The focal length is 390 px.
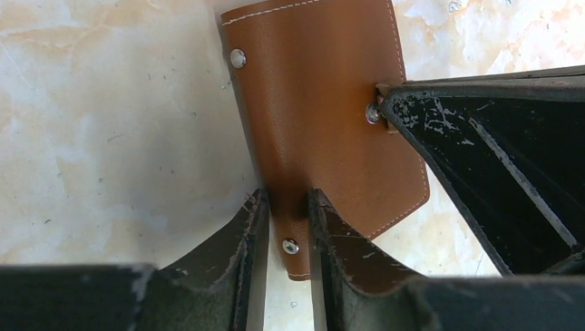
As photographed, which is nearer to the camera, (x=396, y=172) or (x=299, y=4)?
(x=299, y=4)

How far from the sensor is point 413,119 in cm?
14.5

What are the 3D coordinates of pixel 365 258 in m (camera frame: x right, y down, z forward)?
(0.016, 0.020, 0.085)

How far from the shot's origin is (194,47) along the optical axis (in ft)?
0.436

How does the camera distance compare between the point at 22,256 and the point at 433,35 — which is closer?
the point at 22,256

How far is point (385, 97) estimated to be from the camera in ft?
0.499

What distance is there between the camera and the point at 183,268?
0.078m

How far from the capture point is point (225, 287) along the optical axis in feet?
0.215

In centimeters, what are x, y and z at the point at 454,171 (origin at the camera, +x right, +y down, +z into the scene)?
(5.6, 0.2, 13.7)

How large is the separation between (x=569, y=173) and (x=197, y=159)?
11.5cm

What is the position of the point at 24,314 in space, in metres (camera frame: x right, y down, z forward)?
(-0.022, 0.012, 0.031)

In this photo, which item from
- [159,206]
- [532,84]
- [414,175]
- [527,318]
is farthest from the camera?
[414,175]

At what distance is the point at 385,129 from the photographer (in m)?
0.173

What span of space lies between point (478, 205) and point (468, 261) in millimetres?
129

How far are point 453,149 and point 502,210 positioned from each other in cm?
2.5

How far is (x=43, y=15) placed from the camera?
10.8 centimetres

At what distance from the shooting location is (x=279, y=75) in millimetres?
142

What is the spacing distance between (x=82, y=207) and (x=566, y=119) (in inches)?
5.59

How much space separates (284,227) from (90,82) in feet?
0.278

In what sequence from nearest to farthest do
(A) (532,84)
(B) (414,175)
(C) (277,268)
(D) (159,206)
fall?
(A) (532,84) < (D) (159,206) < (C) (277,268) < (B) (414,175)

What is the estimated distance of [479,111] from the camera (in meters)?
0.125

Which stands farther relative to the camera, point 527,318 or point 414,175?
point 414,175
